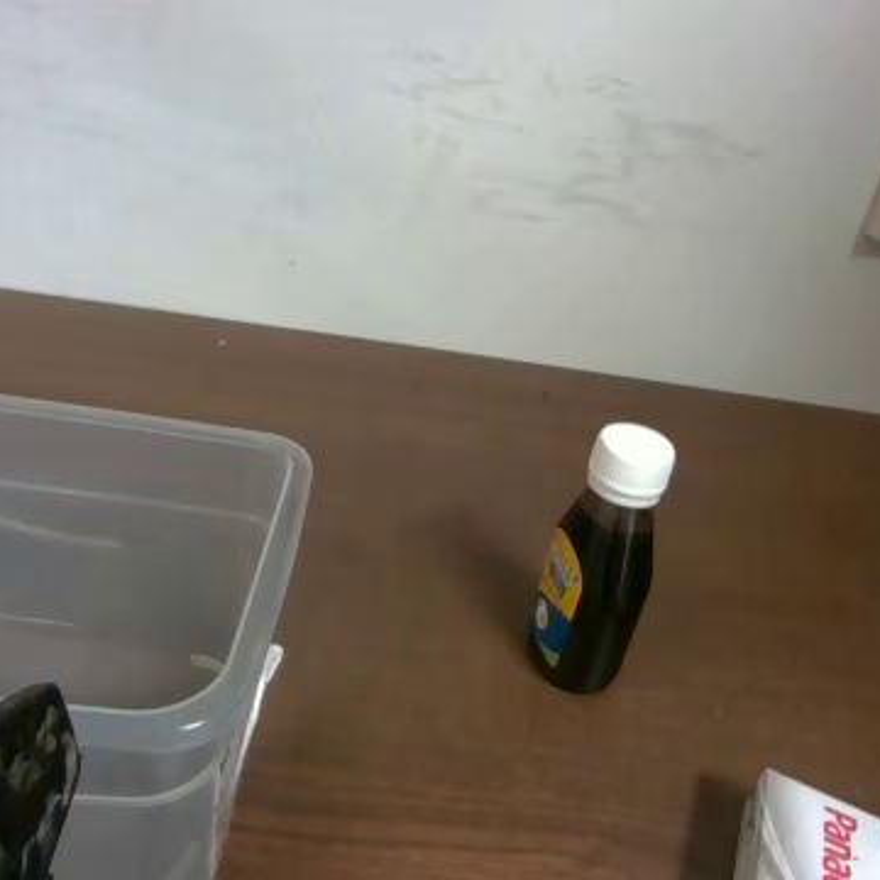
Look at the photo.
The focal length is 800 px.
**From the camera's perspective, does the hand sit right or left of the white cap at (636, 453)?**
left

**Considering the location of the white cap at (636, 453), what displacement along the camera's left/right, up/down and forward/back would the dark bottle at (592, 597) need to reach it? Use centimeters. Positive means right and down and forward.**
1.3, -5.7, -1.9

